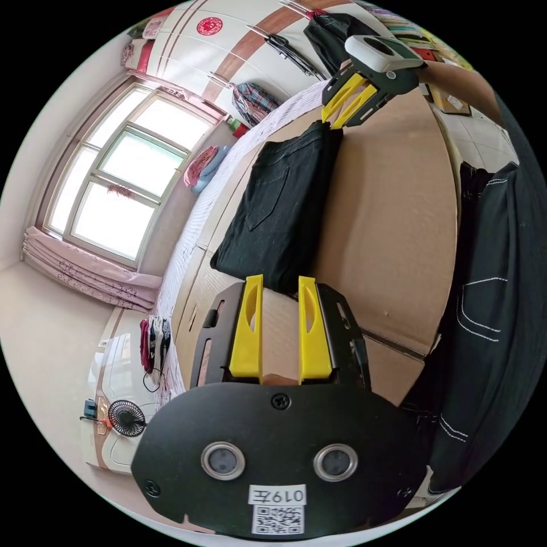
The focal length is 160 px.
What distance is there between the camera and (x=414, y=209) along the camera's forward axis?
18.0 cm

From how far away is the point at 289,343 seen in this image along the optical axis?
0.286m

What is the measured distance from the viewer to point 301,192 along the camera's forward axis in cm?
29.5

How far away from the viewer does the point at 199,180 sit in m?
2.036

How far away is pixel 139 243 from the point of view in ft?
7.746

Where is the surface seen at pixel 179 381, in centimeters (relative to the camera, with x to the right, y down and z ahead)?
(-53.5, 57.4, 68.1)

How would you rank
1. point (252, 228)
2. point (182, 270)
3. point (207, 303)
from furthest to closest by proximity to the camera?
point (182, 270)
point (207, 303)
point (252, 228)

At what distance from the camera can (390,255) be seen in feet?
0.657

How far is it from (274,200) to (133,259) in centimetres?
339.2

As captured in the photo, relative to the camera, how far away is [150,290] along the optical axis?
2.341 meters

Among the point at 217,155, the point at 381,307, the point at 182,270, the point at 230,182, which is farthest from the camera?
the point at 217,155

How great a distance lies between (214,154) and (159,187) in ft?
4.387

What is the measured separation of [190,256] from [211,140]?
9.411 ft

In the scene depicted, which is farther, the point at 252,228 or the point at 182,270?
the point at 182,270

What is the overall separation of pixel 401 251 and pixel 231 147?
3131 mm

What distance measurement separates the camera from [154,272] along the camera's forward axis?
246.1cm

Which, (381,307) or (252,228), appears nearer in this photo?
(381,307)

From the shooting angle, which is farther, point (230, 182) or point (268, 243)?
point (230, 182)

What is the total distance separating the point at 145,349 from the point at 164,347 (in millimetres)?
177

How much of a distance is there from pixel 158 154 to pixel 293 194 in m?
3.788

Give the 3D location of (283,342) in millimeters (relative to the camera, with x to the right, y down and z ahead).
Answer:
(14, 126, 297)

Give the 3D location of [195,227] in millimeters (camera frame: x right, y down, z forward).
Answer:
(-881, -548, 1565)

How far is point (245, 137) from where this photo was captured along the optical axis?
160.3cm
